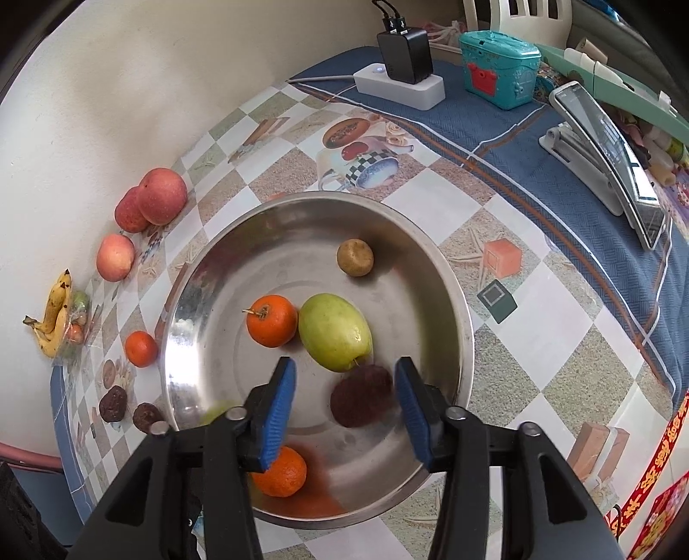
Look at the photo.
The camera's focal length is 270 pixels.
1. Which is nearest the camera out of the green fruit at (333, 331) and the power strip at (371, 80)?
The green fruit.
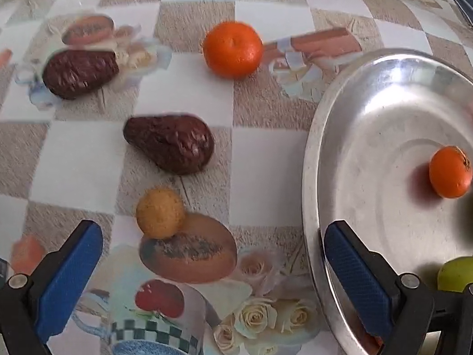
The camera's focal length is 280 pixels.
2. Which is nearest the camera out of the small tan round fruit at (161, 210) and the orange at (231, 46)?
The small tan round fruit.
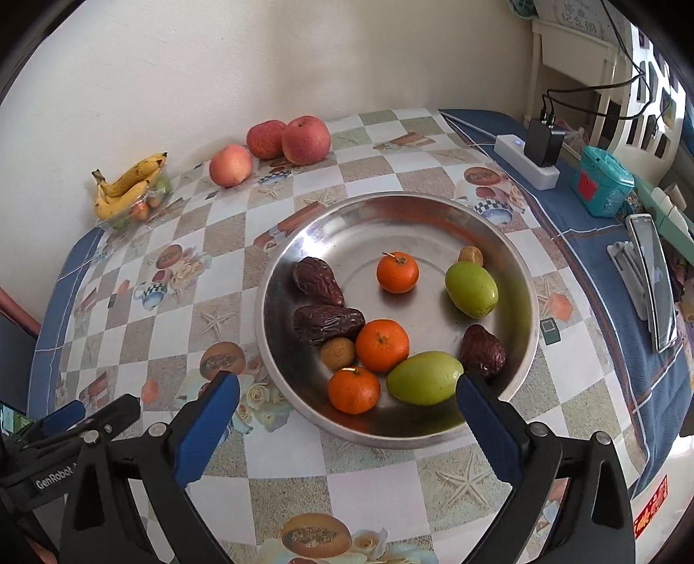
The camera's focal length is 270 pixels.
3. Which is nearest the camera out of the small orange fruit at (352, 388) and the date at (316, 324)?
The small orange fruit.
